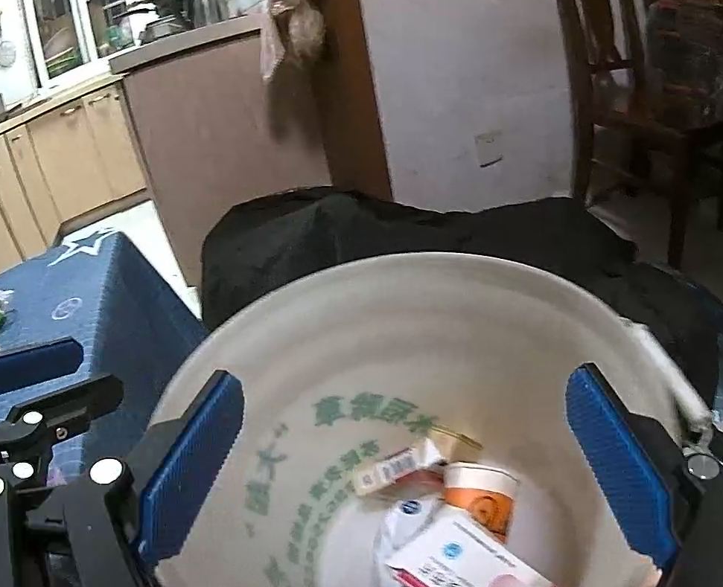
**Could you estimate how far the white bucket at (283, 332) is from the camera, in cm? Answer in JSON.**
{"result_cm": 28.1}

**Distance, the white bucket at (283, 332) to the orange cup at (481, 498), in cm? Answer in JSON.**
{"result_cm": 18.1}

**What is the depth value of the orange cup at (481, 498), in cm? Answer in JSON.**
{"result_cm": 29.5}

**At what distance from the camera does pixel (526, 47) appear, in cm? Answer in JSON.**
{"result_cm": 106.0}

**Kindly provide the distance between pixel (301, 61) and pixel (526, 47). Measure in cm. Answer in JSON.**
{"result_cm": 62.1}

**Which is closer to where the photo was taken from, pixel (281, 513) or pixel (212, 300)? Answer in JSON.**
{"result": "pixel (281, 513)"}

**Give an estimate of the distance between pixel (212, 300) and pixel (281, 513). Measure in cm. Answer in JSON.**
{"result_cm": 71.1}

